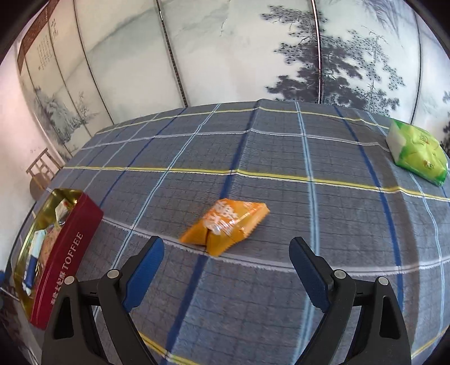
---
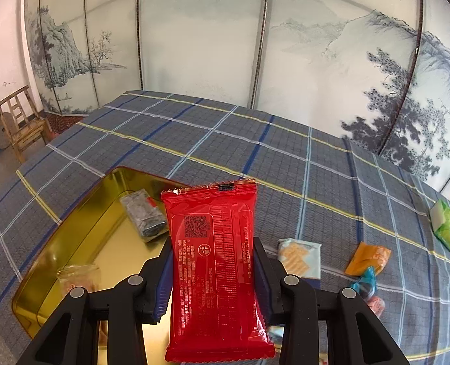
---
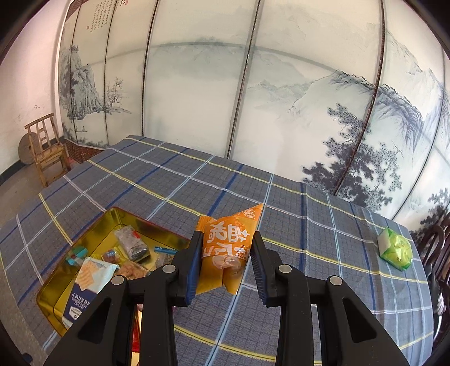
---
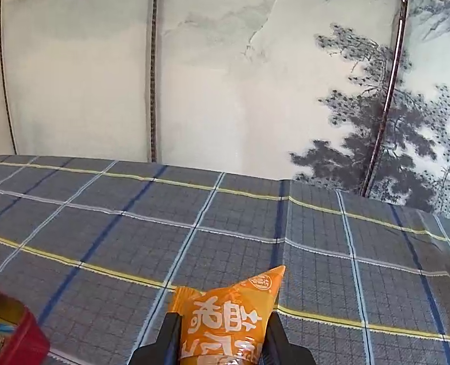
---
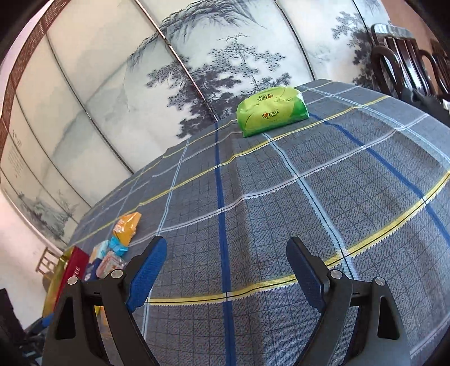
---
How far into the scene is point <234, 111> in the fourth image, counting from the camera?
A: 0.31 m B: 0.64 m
B

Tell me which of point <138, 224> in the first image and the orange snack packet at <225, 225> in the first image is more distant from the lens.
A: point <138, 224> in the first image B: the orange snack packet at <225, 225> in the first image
A

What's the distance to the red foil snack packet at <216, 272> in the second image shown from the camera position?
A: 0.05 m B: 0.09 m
B

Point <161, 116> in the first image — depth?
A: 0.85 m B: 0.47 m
B

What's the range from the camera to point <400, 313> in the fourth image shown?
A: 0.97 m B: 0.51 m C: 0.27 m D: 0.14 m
C

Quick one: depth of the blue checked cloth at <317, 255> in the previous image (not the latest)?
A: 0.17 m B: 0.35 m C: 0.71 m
B

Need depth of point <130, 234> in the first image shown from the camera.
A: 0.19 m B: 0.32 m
A

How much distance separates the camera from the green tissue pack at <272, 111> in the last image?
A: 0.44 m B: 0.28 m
B

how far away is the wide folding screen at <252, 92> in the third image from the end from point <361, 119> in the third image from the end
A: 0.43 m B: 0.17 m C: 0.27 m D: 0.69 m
A

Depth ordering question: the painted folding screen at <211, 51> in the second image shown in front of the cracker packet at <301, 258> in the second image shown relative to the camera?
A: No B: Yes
A

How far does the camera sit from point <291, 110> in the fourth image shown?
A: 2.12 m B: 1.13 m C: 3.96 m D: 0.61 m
D

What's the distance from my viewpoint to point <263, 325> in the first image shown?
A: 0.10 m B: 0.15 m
A

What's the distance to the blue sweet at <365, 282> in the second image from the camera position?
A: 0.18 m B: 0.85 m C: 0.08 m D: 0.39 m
A

